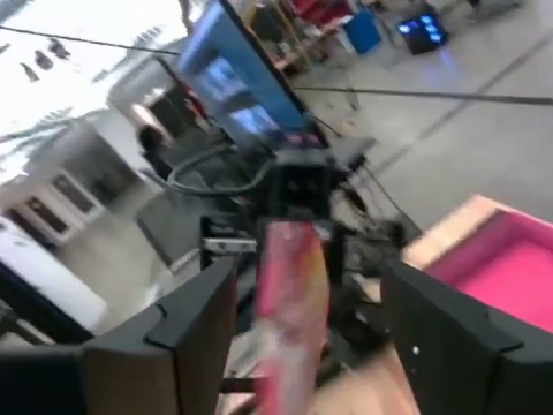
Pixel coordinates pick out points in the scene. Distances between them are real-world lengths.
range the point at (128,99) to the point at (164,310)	499.4 centimetres
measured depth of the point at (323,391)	71.8 centimetres
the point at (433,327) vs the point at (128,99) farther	The point at (128,99)
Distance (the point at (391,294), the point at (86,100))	504.5 centimetres
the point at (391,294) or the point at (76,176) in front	The point at (391,294)
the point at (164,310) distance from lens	7.2 centimetres
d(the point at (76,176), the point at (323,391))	468.0 centimetres
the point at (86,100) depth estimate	441.1 centimetres
